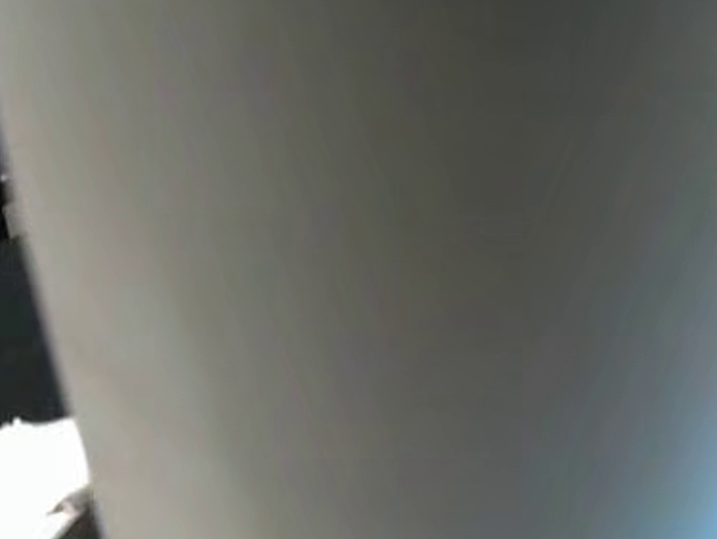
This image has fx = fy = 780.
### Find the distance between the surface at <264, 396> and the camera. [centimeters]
5.5 cm

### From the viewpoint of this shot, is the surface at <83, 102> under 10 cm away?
yes

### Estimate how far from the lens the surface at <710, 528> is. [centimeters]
5.6 cm

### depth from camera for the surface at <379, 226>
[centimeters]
4.9 cm

